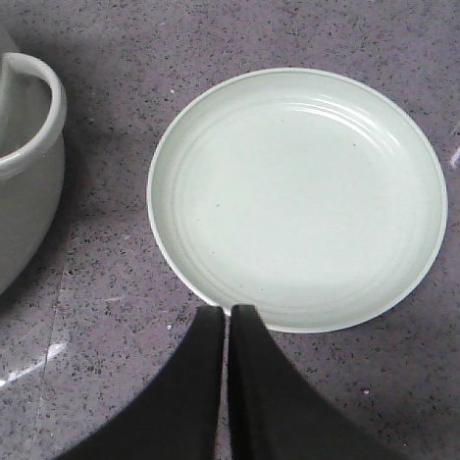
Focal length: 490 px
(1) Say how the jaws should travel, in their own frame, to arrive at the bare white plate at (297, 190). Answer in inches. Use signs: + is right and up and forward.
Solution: [+2.0, -1.3, +8.9]
